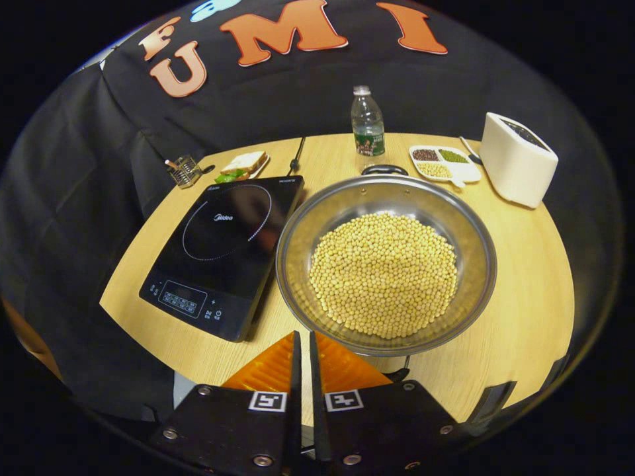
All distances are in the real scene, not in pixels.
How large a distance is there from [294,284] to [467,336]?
0.221 m

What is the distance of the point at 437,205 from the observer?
249 mm

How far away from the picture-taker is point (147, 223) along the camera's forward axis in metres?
0.461

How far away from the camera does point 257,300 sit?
0.230 m

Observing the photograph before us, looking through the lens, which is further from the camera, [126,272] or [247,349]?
[126,272]

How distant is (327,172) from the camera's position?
1.453ft

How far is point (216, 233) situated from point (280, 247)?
13.6 centimetres

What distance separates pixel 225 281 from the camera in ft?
0.793

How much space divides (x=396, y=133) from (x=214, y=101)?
67.0 centimetres

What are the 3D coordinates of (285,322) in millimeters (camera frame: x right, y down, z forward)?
(-39, 120, 243)

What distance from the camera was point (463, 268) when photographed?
0.692ft

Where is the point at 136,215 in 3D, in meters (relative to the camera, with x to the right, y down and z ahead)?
(-0.742, -0.115, 0.634)

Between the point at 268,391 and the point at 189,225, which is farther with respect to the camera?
the point at 189,225

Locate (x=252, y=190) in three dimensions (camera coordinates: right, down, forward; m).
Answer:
(-0.117, -0.098, 0.361)

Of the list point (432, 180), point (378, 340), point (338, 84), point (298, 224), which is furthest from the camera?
point (338, 84)

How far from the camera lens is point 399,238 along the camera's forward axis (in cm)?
26.8

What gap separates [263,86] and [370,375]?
0.824m

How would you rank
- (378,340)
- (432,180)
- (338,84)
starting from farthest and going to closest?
(338,84), (432,180), (378,340)

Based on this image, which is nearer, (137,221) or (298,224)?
(298,224)

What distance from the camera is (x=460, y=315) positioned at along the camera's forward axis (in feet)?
0.539

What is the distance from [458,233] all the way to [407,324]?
5.67 inches

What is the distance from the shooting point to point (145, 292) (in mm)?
244

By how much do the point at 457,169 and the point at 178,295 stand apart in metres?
0.562
